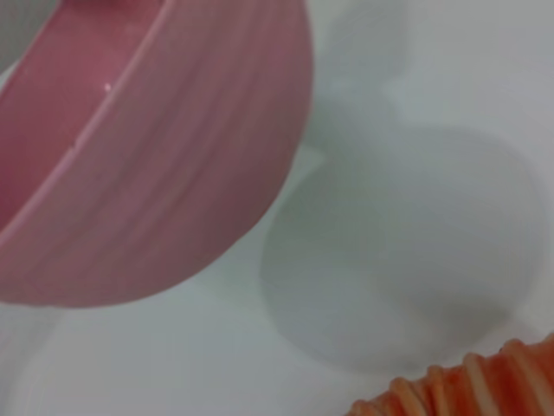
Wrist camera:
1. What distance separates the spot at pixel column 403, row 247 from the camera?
28.6 cm
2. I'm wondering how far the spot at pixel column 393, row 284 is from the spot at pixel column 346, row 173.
8.4 cm
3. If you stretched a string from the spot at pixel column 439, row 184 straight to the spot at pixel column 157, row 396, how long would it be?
19.9 cm
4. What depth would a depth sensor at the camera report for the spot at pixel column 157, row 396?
29.6 cm
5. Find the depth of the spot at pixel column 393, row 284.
27.6 cm
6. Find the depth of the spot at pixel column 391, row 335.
26.1 cm
